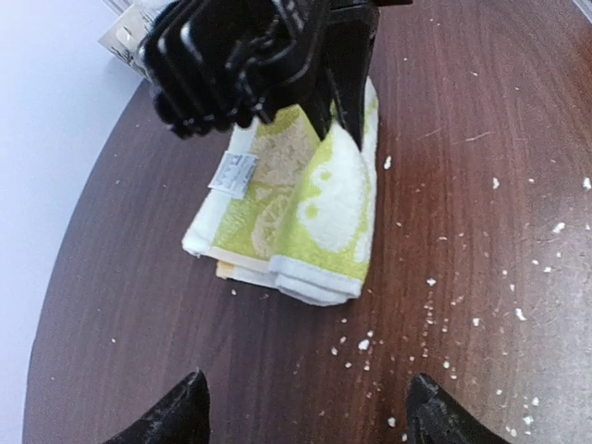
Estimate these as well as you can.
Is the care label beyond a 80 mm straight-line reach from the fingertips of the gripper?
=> Yes
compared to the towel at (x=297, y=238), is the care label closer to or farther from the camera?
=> Farther
